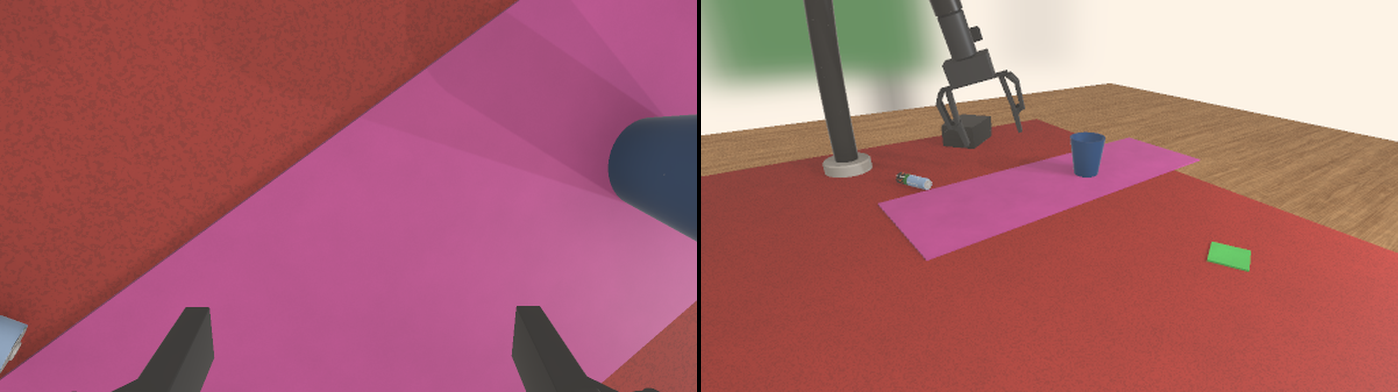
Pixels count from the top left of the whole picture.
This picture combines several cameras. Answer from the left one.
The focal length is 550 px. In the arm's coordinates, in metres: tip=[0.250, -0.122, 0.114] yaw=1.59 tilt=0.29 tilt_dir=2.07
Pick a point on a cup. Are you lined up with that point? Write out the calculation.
Cup: pixel (687, 176)
Spot straight below the gripper: (315, 247)
Offset right in the image ≈ 0.150 m
Offset up in the image ≈ 0.037 m
Image right, in the arm's axes = (cos(yaw), sin(yaw)) = (cos(1.59), sin(1.59)) = (-0.019, 1.000)
Image up, in the arm's axes = (-sin(yaw), cos(yaw)) = (-1.000, -0.019)
Move = offset right × image right + offset up × image up = 0.150 × (-0.019, 1.000) + 0.037 × (-1.000, -0.019) = (-0.040, 0.149) m
Target = tip + move = (0.250, -0.122) + (-0.040, 0.149) = (0.210, 0.027) m
Length of the move = √((-0.040)² + 0.149²) = 0.154 m
Lined up (within 0.02 m)? 0.154 ≥ 0.02, so no
